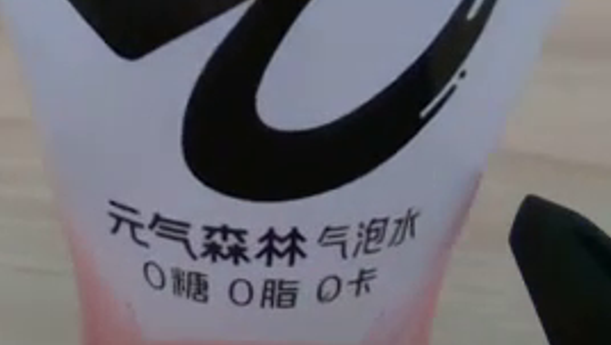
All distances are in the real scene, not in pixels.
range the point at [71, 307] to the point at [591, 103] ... 23.4 cm
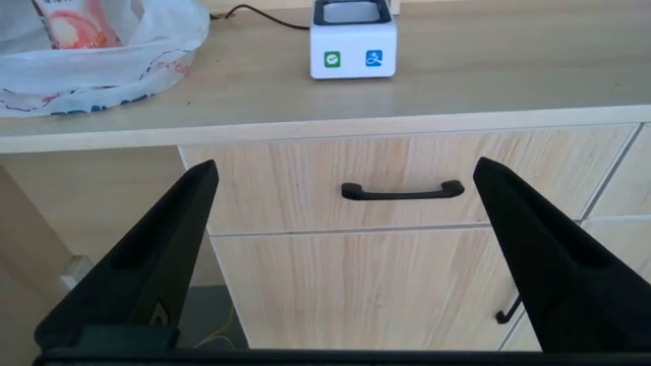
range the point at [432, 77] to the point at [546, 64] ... 16.2 cm
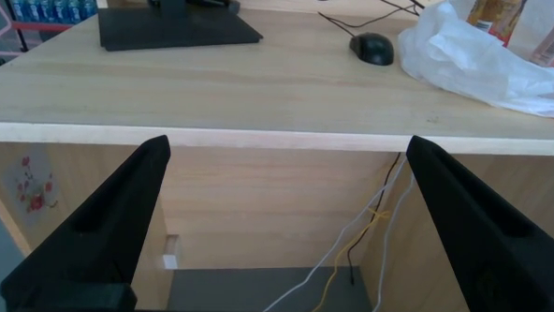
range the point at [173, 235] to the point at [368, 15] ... 89.2 cm
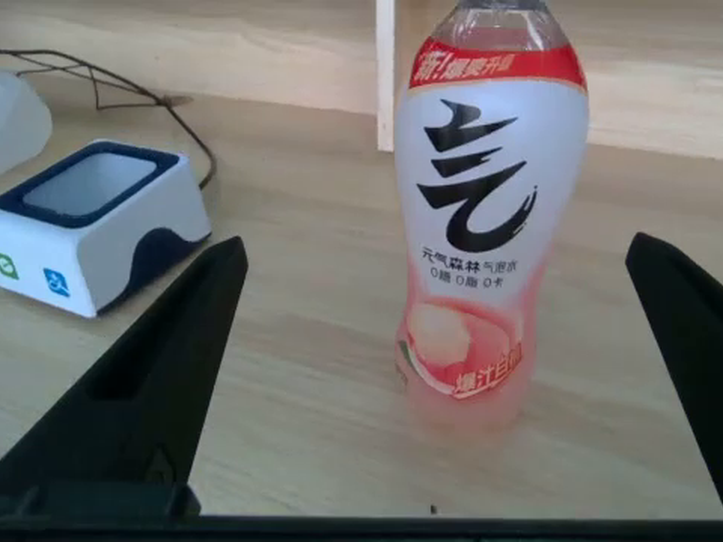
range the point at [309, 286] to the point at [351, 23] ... 36.3 cm
